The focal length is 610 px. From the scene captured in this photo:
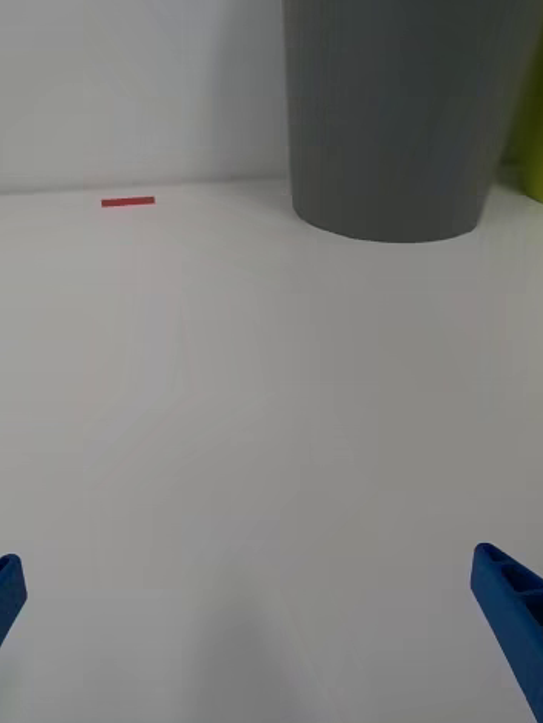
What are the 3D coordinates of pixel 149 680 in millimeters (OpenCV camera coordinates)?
(-34, 90, 164)

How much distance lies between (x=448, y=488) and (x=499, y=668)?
0.078 meters

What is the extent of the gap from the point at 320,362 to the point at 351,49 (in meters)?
0.215

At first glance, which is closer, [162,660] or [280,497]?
[162,660]

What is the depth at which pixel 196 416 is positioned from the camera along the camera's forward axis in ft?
0.903

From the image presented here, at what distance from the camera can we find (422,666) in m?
0.167

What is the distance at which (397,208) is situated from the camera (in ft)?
1.458

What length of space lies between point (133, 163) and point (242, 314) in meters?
0.272

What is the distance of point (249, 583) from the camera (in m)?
0.194

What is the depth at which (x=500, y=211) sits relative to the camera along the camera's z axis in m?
0.521

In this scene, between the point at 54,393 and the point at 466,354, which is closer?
the point at 54,393

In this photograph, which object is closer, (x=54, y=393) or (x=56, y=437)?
(x=56, y=437)

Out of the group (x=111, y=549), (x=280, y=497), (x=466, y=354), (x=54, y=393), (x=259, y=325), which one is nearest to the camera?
(x=111, y=549)

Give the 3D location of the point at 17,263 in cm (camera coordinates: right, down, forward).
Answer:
(-17.7, -6.8, 41.9)

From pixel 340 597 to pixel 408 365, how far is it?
6.00 inches

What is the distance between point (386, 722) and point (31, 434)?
0.185 meters

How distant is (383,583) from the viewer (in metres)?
0.194

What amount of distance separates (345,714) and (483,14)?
0.385 metres

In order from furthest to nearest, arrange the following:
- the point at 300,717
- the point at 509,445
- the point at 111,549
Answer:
1. the point at 509,445
2. the point at 111,549
3. the point at 300,717

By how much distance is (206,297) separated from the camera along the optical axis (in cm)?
37.7

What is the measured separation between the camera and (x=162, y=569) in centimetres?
19.9

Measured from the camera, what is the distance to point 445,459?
25.1cm

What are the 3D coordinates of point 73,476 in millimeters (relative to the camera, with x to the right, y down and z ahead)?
(-80, 46, 239)
